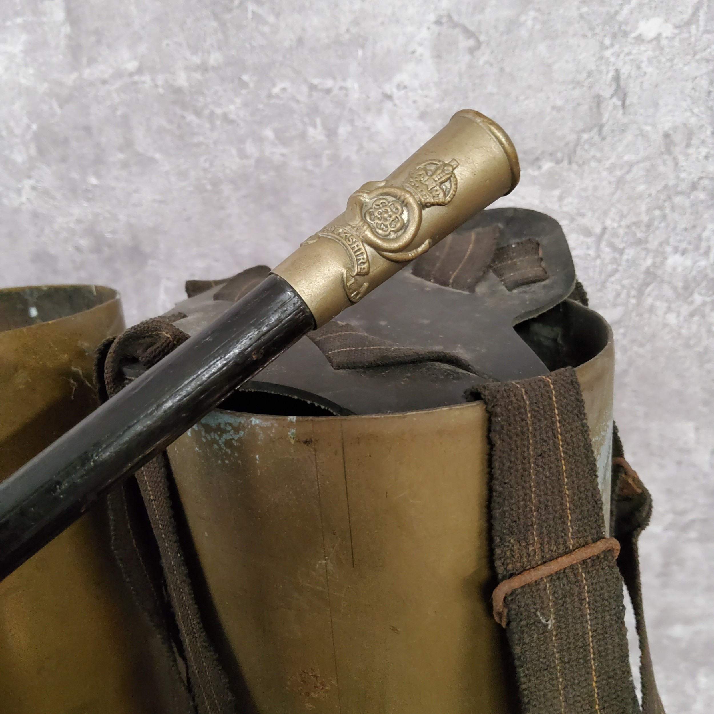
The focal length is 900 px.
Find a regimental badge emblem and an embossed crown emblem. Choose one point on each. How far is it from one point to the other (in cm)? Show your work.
Regimental badge emblem: pixel (388, 220), depth ≈ 21.7 cm
Embossed crown emblem: pixel (433, 182), depth ≈ 21.6 cm
Difference across the image ≈ 1.4 cm
Depth difference = 21.7 - 21.6 = 0.1 cm
Distance = √(difference across the image² + depth difference²) = √(1.4² + 0.1²) = 1.4 cm
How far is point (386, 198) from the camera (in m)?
0.219
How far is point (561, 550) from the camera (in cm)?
21.6
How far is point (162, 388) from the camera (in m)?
0.202
